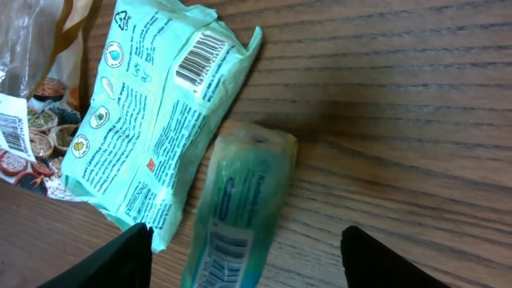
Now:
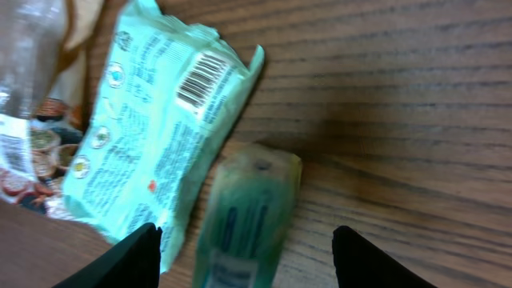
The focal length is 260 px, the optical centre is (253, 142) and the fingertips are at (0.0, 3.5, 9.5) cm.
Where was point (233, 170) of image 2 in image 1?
[231, 141]
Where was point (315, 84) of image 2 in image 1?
[312, 65]
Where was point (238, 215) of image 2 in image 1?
[235, 185]
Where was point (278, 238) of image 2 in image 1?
[273, 208]
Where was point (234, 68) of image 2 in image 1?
[232, 47]
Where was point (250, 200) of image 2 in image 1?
[248, 171]
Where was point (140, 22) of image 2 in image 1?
[139, 1]
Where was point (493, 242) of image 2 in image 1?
[477, 216]
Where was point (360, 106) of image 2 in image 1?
[355, 87]
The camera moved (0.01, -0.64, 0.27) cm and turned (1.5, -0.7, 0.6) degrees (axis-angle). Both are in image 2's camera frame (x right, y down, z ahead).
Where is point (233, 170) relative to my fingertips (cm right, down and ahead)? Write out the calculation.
Same point in image 1: (231, 141)
Lens distortion: small
Corrected for the turn = (231, 141) rotated by (-1.5, 0.7, -0.6) degrees = (234, 148)
Disparity in y = 148 - 170 = -22 px
Pixels from centre = 148 - 142 = 6 px
Depth = (focal length · move down - pixels from centre · move ahead) / disparity = (260 · (-0.64) - 6 · 0.27) / (-22) = (-166.4 - 1.62) / (-22) = -168.02 / (-22) = 7.6 cm
Right of the camera = (x - centre x) · depth / focal length = (233 - 253) · 7.6 / 260 = -0.6 cm
Down from the camera = (y - centre y) · depth / focal length = (170 - 142) · 7.6 / 260 = 0.8 cm
From the fingertips = (right, down, depth) - fingertips = (-0.6, 0.8, 7.6) - (0.0, 3.5, 9.5) = (-0.6, -2.7, -1.9) cm
If I closed now, would that point be between the fingertips? no
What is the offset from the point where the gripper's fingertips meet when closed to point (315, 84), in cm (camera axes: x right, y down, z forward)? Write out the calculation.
Same point in image 1: (312, 65)
Lens distortion: small
Corrected for the turn = (312, 65) rotated by (-1.5, 0.7, -0.6) degrees = (314, 72)
Disparity in y = 72 - 84 = -12 px
Pixels from centre = 72 - 142 = -70 px
Depth = (focal length · move down - pixels from centre · move ahead) / disparity = (260 · (-0.64) - (-70) · 0.27) / (-12) = (-166.4 - (-18.9)) / (-12) = -147.5 / (-12) = 12.3 cm
Right of the camera = (x - centre x) · depth / focal length = (315 - 253) · 12.3 / 260 = 2.9 cm
Down from the camera = (y - centre y) · depth / focal length = (84 - 142) · 12.3 / 260 = -2.7 cm
From the fingertips = (right, down, depth) - fingertips = (2.9, -2.7, 12.3) - (0.0, 3.5, 9.5) = (2.9, -6.2, 2.8) cm
If I closed now, would that point be between the fingertips? no
